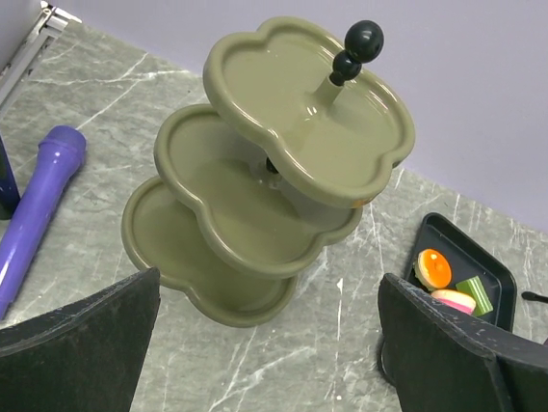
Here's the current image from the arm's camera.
> Turning the photo upside down by spinning it 180 degrees, on which side would the purple handle appear, right or left?
right
> Hand placement for shoving the purple handle toward the gripper: left or right side of it, from the camera's view?
left
